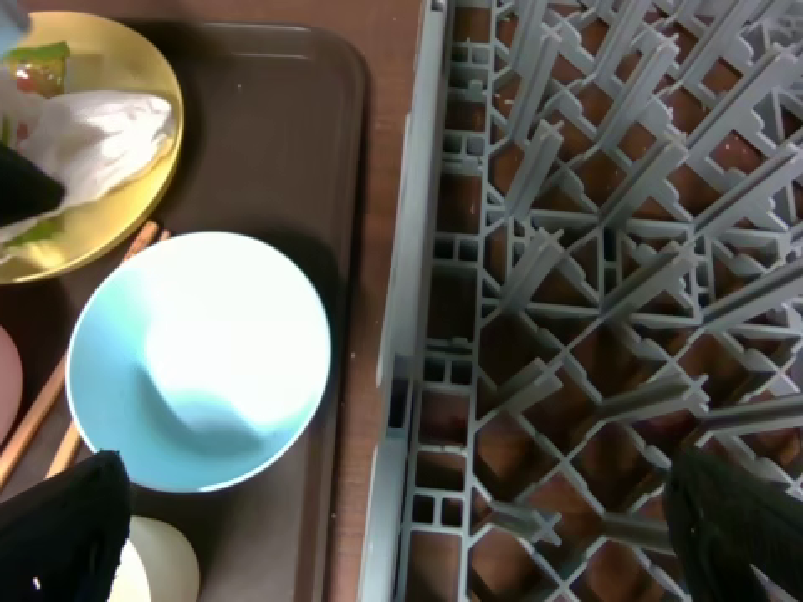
Where would you grab the brown serving tray at pixel <270, 76>, its right or left side, to pull it out toward the nearest side edge of the image?
Answer: left
Which edge of the photo, right or left, is the yellow plate at pixel <117, 64> nearer to?
Answer: left
If the robot turned its wrist camera as little as possible so that the brown serving tray at pixel <270, 76> just slipped out of view, would it turn left or right?
Answer: right
